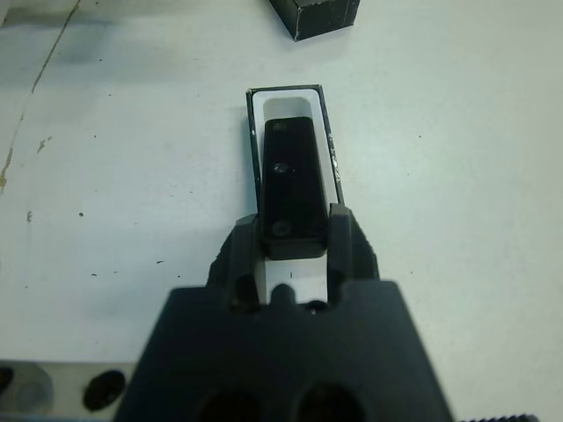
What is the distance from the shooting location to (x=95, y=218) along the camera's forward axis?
0.524ft

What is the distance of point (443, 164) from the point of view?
7.16 inches

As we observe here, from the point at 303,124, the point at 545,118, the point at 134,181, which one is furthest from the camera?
the point at 545,118

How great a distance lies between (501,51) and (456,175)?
0.434 ft

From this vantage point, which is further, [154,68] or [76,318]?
[154,68]

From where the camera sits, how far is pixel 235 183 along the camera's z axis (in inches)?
6.70

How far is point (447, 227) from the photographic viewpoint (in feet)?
0.558

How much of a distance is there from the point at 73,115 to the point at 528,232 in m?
0.319

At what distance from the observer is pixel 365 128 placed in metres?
0.186

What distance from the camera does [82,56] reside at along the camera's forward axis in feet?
0.625

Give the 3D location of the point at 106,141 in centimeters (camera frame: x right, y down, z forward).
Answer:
(-12.3, -5.7, 17.4)

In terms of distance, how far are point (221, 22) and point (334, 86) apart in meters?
0.105

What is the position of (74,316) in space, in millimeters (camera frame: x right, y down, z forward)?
(-121, 51, 145)

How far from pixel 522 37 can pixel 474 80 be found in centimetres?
8.1

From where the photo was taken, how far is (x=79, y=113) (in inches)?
7.00

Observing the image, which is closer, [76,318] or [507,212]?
[76,318]

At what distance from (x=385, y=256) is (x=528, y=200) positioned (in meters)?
0.112

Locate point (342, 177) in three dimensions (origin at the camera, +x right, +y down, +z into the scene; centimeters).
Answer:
(3.5, -3.3, 17.6)

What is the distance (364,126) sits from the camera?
0.187 meters

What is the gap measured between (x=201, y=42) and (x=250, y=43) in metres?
0.037

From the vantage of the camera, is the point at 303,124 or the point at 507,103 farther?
the point at 507,103

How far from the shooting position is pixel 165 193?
0.166 meters

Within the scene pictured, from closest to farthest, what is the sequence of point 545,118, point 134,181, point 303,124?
1. point 303,124
2. point 134,181
3. point 545,118
